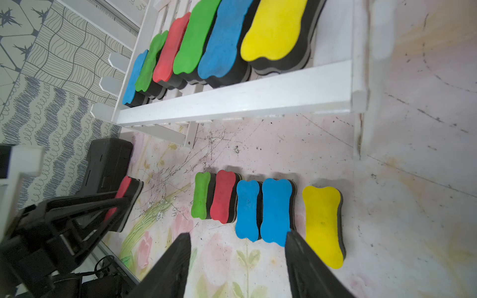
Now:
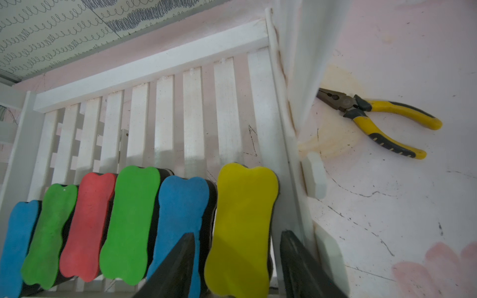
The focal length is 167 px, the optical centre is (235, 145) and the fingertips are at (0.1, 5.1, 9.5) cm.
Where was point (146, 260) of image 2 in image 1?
[201, 53]
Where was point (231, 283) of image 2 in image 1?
[262, 45]
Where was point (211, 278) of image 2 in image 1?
[245, 49]
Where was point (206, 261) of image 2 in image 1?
[244, 38]
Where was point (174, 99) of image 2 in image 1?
out of view
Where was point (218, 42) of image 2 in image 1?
out of view
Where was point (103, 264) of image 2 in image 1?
[174, 66]
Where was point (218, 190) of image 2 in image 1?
out of view
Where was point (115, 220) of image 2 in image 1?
[186, 37]
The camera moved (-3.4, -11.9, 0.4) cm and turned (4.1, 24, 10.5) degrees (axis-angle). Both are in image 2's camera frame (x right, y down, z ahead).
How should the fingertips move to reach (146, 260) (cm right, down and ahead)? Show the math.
In image 1: (201, 53)
Lens distortion: small
With the camera's turn undone = (201, 53) rotated by (-4.1, -24, -10.5) degrees = (99, 66)
Disparity in y = 66 - 260 = -194 px
Pixels from centre = 66 - 145 = -79 px
Depth = (focal length · move down - pixels from centre · move ahead) / disparity = (167 · (-11.9) - (-79) · 0.4) / (-194) = (-1987.3 - (-31.6)) / (-194) = -1955.7 / (-194) = 10.1 cm
Right of the camera ≈ -5.4 cm
Down from the camera ≈ 6.5 cm
From the fingertips = (right, down, depth) - fingertips = (-5.4, 6.5, 10.1) - (0.1, 5.1, 9.5) = (-5.5, 1.4, 0.6) cm
If I closed now, would that point be between the fingertips? no
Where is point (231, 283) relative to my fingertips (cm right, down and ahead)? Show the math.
In image 1: (262, 45)
Lens distortion: small
With the camera's turn undone = (262, 45) rotated by (-4.1, -24, -10.5) degrees = (173, 60)
Disparity in y = 60 - 283 = -223 px
Pixels from centre = 60 - 145 = -85 px
Depth = (focal length · move down - pixels from centre · move ahead) / disparity = (167 · (-11.9) - (-85) · 0.4) / (-223) = (-1987.3 - (-34)) / (-223) = -1953.3 / (-223) = 8.8 cm
Right of the camera ≈ -0.2 cm
Down from the camera ≈ 6.8 cm
From the fingertips = (right, down, depth) - fingertips = (-0.2, 6.8, 8.8) - (0.1, 5.1, 9.5) = (-0.3, 1.7, -0.7) cm
If I closed now, would that point be between the fingertips? maybe
